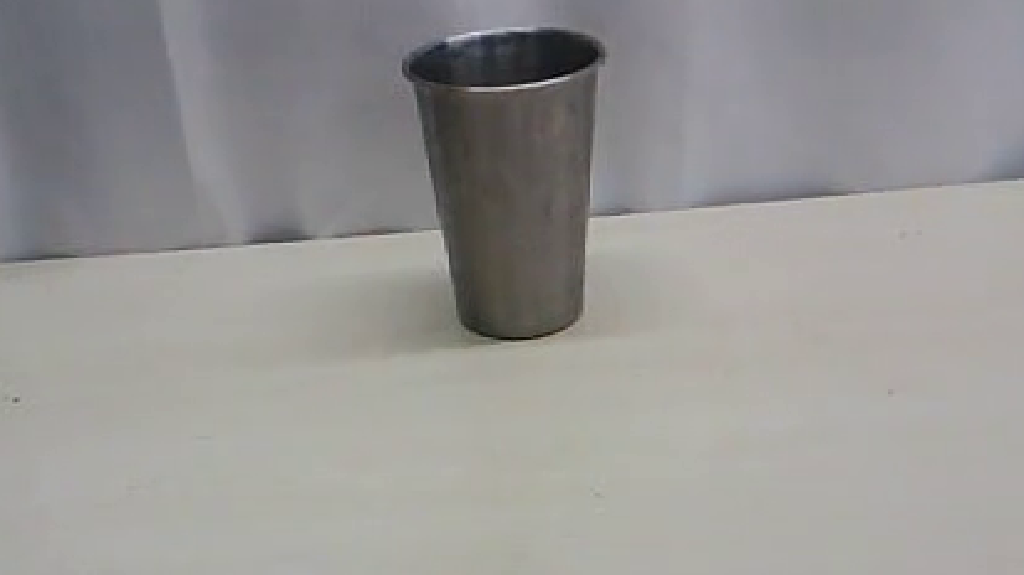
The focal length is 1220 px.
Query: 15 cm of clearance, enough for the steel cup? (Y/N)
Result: Y
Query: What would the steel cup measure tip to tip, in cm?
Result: roughly 14 cm
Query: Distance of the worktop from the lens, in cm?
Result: roughly 43 cm
